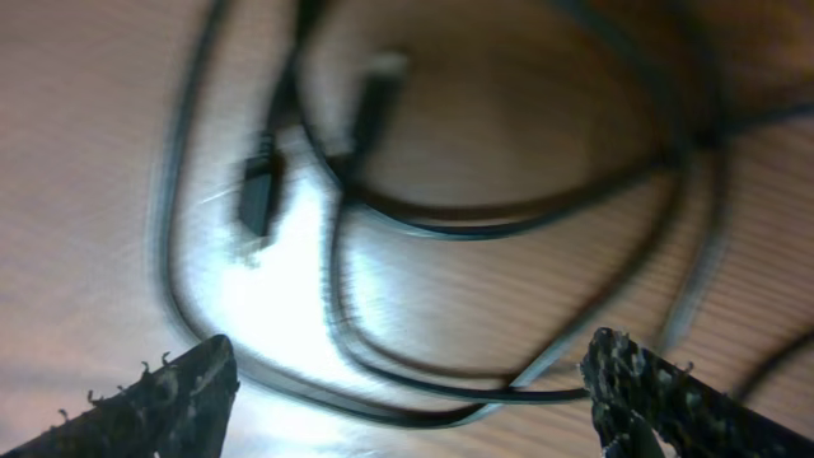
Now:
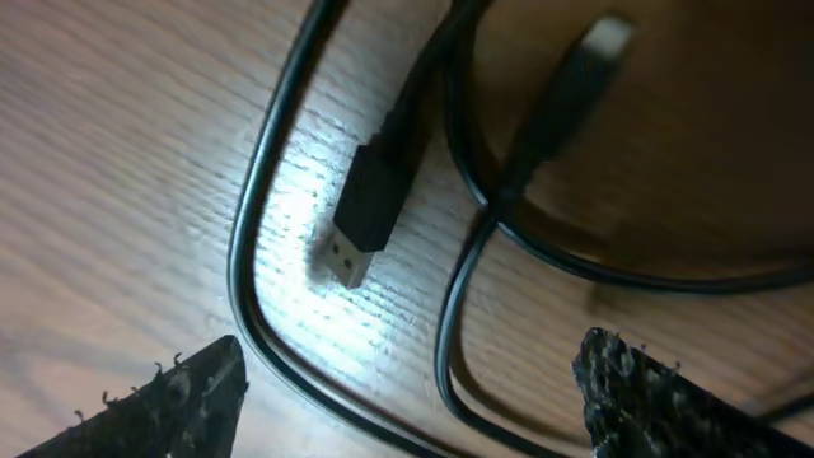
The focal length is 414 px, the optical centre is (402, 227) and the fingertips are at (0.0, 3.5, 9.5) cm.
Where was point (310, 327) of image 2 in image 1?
[234, 312]
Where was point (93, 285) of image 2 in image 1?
[44, 309]
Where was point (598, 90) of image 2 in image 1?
[387, 99]
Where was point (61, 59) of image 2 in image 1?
out of view
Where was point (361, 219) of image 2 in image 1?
[255, 212]
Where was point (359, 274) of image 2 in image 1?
[257, 255]
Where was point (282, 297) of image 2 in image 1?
[209, 291]
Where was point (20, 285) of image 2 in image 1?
out of view
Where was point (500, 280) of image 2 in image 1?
[367, 246]
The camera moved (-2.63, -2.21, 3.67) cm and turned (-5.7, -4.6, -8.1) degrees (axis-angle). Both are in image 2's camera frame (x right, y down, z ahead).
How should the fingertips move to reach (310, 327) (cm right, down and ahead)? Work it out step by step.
Match in image 1: (234, 312)
Lens distortion: small
Corrected for the turn = (234, 312) rotated by (5.7, 4.6, 8.1) degrees = (266, 247)
Disparity in y = 247 - 327 = -80 px
Pixels from centre = 247 - 227 = 20 px
Depth = (focal length * move down - pixels from centre * move ahead) / disparity = (414 * (-2.21) - 20 * 3.67) / (-80) = (-914.94 - 73.4) / (-80) = -988.34 / (-80) = 12.4 cm
Right of the camera = (x - centre x) * depth / focal length = (310 - 402) * 12.4 / 414 = -2.8 cm
Down from the camera = (y - centre y) * depth / focal length = (327 - 227) * 12.4 / 414 = 3.0 cm
From the fingertips = (right, down, depth) - fingertips = (-2.8, 3.0, 12.4) - (0.0, 3.5, 9.5) = (-2.8, -0.5, 2.9) cm
Would closing now pinch that exact spot? no
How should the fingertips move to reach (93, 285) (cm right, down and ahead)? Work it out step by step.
Match in image 1: (44, 309)
Lens distortion: small
Corrected for the turn = (44, 309) rotated by (5.7, 4.6, 8.1) degrees = (97, 218)
Disparity in y = 218 - 285 = -67 px
Pixels from centre = 218 - 227 = -9 px
Depth = (focal length * move down - pixels from centre * move ahead) / disparity = (414 * (-2.21) - (-9) * 3.67) / (-67) = (-914.94 - (-33.03)) / (-67) = -881.91 / (-67) = 13.2 cm
Right of the camera ≈ -10.0 cm
Down from the camera ≈ 1.9 cm
From the fingertips = (right, down, depth) - fingertips = (-10.0, 1.9, 13.2) - (0.0, 3.5, 9.5) = (-10.0, -1.6, 3.7) cm
Would closing now pinch that exact spot? no
